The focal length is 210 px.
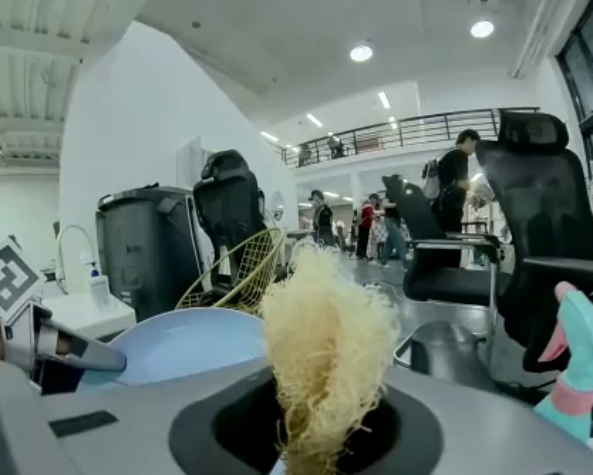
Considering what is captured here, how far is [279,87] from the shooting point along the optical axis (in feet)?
19.206

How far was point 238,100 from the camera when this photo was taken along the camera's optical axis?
593.3cm

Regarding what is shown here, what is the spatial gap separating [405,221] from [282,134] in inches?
287.66

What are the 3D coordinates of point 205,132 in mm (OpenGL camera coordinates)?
(-1280, 1459, -2768)

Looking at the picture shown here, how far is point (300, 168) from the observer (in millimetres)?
6225

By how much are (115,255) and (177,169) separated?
170.0 cm

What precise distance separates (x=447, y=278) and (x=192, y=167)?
2638mm

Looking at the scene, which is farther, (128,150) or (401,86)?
(401,86)

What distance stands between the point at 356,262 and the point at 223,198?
3289mm

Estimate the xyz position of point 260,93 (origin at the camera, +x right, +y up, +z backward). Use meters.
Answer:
(-1.191, 4.603, -6.186)

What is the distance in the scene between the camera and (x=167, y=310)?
108.2 cm

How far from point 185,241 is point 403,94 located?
6197 millimetres

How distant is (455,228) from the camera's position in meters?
1.572

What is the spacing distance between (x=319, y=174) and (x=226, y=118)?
3.343 m

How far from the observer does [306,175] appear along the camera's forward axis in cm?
619.5

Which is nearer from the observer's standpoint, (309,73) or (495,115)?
(495,115)

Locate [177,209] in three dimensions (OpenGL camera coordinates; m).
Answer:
(-0.716, 0.170, -1.213)

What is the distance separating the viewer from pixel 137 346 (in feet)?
0.737

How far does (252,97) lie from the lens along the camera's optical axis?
633.8 centimetres

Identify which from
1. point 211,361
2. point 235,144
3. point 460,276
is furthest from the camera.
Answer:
point 235,144

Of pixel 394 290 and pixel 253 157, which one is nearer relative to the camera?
pixel 394 290

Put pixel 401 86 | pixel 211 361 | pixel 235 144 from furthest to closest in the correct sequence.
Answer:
pixel 401 86, pixel 235 144, pixel 211 361

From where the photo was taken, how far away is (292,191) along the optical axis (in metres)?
4.613
